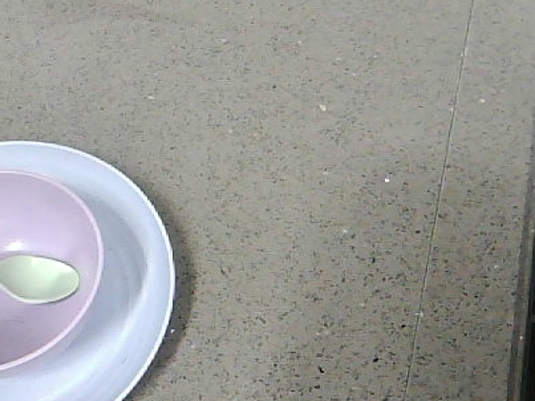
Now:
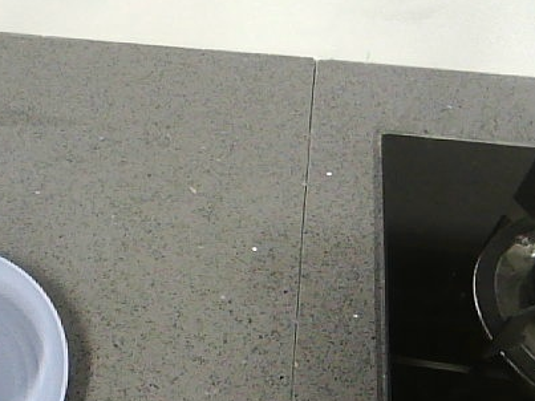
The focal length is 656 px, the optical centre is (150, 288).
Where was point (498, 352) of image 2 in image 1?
out of view
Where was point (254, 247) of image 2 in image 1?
[386, 178]
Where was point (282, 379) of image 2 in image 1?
[403, 328]
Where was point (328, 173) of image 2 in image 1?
[481, 99]
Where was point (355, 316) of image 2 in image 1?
[495, 267]
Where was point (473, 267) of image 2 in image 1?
out of view
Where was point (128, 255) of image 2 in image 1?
[243, 175]
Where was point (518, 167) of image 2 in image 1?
out of view
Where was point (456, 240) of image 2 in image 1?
out of view
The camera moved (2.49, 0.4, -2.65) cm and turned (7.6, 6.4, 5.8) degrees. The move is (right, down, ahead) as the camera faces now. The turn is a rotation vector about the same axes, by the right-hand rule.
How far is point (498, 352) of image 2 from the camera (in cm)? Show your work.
Match in image 1: out of view, so can't triangulate
Estimated depth ≈ 43.2 cm
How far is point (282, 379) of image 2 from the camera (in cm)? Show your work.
Match in image 1: (403, 328)
Lens distortion: small
Without the rotation = (403, 328) rotated by (-7.6, -6.4, -5.8) degrees = (332, 392)
Disparity in x = 332 − 282 = 50 px
Pixels from centre = 332 − 150 = 182 px
Depth = (focal length × move right − pixels from centre × move ahead) / disparity = (656 × 2.49 − 182 × (-2.65)) / 50 = (1633.44 − (-482.3)) / 50 = 2115.74 / 50 = 42.3 cm
